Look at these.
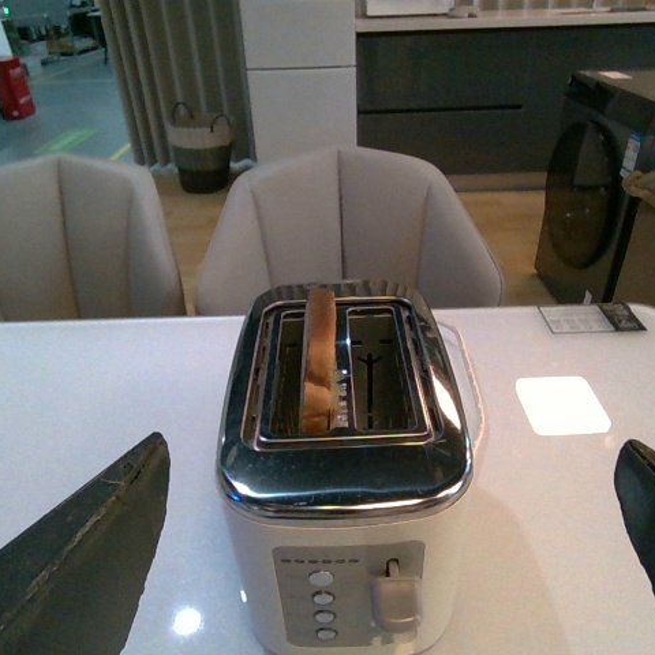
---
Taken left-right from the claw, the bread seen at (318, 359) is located three centimetres to the left.
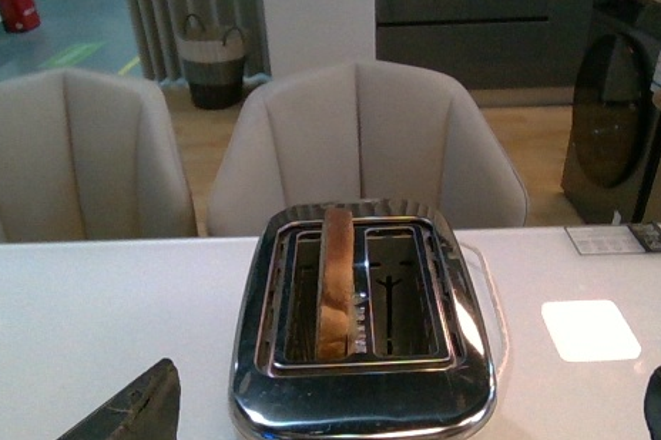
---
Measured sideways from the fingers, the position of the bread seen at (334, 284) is three centimetres to the left.
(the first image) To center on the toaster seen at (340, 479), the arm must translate left.
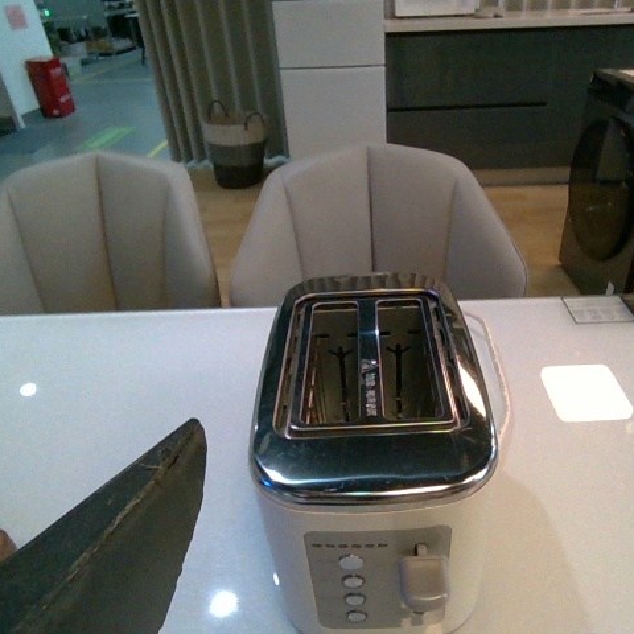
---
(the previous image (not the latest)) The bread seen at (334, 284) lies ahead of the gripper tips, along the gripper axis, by twenty-one centimetres.
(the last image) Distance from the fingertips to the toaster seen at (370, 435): twenty-one centimetres.
